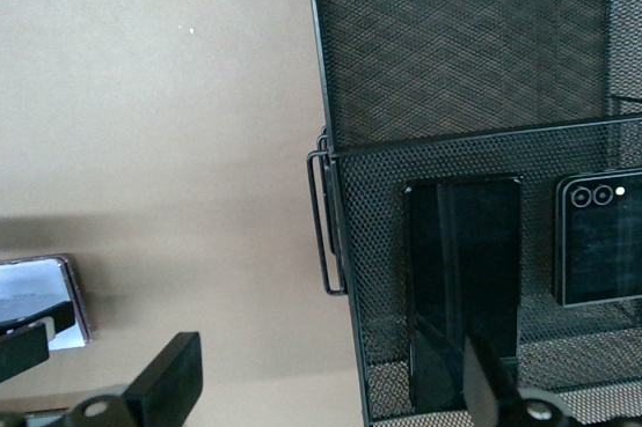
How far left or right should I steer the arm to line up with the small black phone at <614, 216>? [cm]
16.0cm to the right

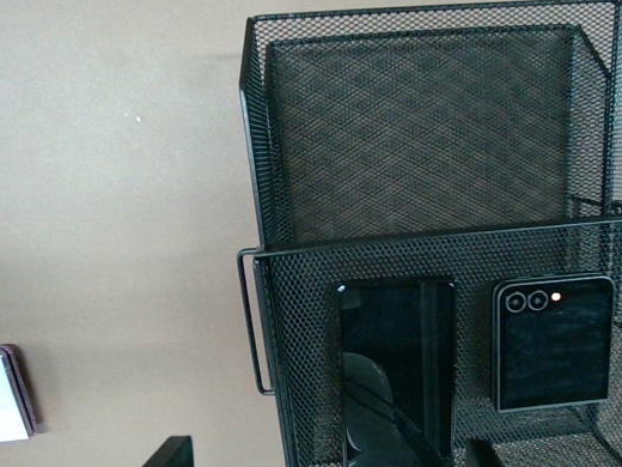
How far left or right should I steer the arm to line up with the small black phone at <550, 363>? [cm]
12.5cm to the right

